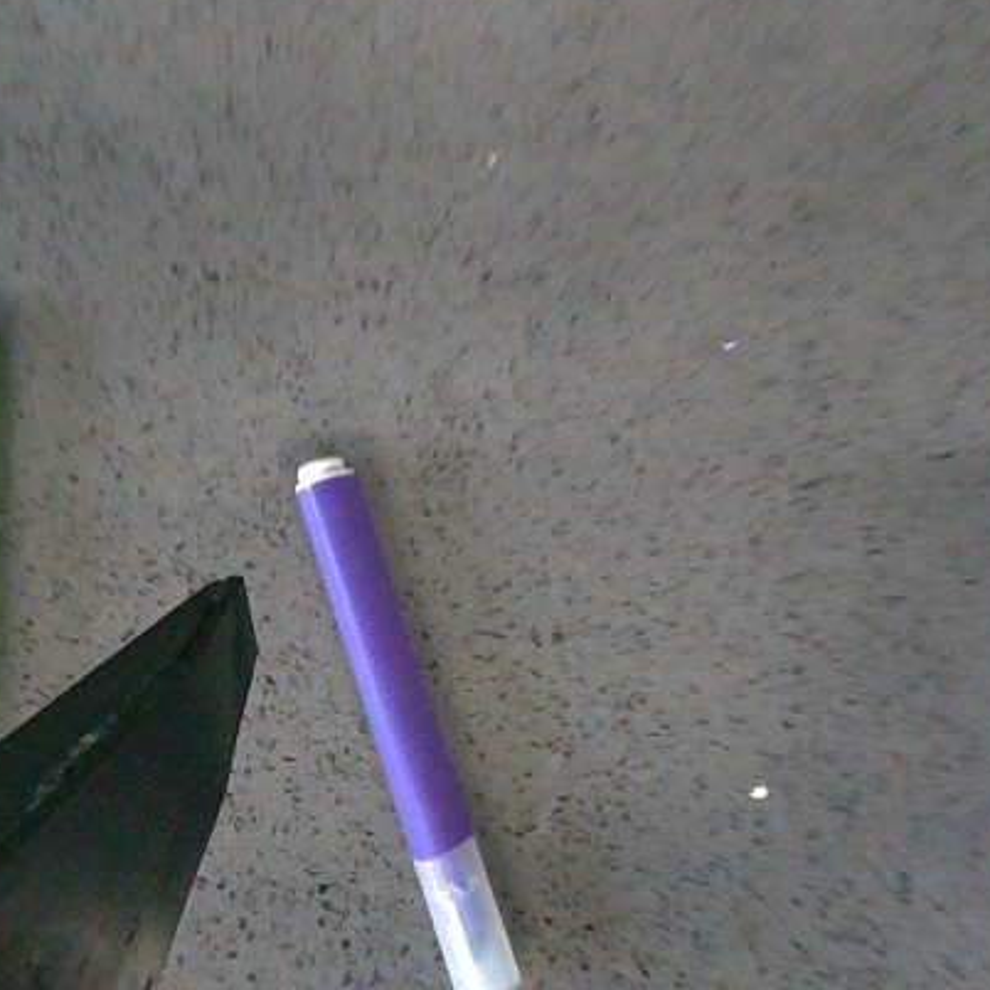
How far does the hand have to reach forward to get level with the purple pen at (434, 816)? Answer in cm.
7.4 centimetres
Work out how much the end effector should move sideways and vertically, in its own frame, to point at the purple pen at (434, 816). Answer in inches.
left 1.4 inches and down 5.0 inches
